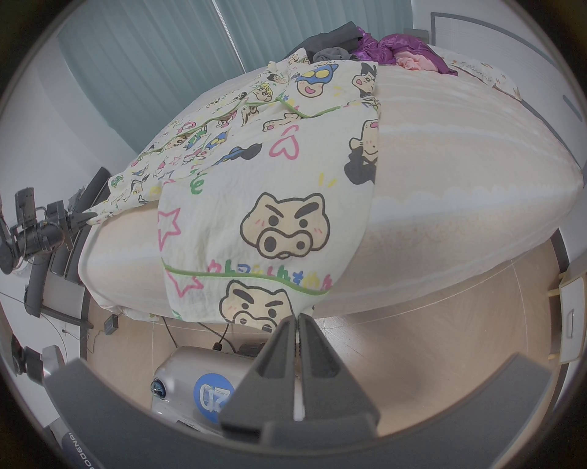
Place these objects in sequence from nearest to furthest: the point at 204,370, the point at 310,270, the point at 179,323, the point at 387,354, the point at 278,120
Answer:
the point at 310,270 → the point at 278,120 → the point at 204,370 → the point at 387,354 → the point at 179,323

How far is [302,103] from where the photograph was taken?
133 mm

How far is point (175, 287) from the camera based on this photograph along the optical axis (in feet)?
0.284

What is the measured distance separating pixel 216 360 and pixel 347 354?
13.31 inches

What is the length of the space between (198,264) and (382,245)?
111mm

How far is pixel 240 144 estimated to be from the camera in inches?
5.20

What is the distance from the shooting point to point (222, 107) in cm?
22.4

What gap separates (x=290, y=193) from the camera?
0.296 feet

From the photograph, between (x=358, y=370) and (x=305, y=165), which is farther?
(x=358, y=370)

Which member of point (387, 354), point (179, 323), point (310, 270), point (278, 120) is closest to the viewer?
point (310, 270)

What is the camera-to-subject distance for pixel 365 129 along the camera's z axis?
102 mm

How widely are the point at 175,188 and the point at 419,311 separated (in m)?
0.578

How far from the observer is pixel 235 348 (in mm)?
426

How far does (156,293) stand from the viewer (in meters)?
0.134

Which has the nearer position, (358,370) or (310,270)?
(310,270)

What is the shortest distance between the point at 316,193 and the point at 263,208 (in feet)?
0.104

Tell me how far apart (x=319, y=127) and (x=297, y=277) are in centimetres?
11.0

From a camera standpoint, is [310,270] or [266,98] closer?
[310,270]

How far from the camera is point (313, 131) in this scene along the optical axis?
10.6cm

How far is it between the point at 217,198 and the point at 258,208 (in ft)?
0.091

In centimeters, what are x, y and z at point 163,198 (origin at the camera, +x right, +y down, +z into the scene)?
(-9.4, -2.6, 9.4)

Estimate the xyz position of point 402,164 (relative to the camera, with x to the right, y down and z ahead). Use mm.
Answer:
(74, -48, 88)

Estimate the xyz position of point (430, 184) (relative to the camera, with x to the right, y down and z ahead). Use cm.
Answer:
(8.8, -3.2, 7.8)
